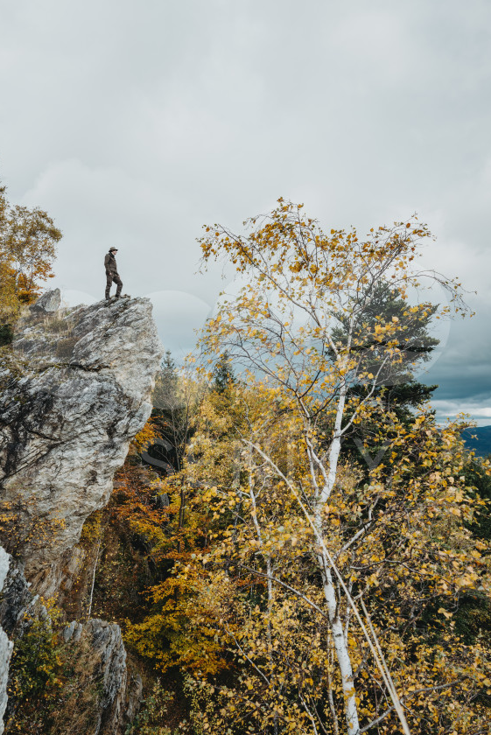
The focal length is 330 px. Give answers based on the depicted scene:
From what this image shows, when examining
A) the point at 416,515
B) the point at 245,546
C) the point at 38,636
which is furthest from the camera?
the point at 38,636

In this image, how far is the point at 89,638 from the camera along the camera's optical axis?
10.8m

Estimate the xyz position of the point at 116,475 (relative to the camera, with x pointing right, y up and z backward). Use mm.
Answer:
(-6862, -5757, -16978)

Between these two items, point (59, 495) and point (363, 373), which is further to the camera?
point (59, 495)

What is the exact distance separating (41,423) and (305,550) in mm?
11330

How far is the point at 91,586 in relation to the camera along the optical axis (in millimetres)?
14061

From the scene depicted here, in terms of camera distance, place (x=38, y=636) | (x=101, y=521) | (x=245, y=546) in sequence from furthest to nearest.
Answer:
1. (x=101, y=521)
2. (x=38, y=636)
3. (x=245, y=546)

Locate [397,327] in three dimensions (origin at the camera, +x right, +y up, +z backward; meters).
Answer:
(2.39, 0.62, -5.25)

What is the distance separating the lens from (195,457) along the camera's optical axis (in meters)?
20.6

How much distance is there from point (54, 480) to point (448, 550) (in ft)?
41.3

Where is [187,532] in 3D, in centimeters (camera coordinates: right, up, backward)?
(-254, -721, -1403)

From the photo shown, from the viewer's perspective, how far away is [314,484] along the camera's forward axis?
488cm

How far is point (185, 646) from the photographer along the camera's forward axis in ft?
40.8

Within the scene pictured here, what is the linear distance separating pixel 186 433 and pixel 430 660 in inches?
544

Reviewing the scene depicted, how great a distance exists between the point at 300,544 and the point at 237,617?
7553mm

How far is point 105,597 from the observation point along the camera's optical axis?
49.2ft

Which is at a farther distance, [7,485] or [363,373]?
[7,485]

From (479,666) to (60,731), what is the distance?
10.3 m

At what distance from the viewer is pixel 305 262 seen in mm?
5642

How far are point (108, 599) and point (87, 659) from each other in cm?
556

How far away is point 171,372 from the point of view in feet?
78.9

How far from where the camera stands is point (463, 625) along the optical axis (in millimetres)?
15335

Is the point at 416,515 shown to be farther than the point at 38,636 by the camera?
No
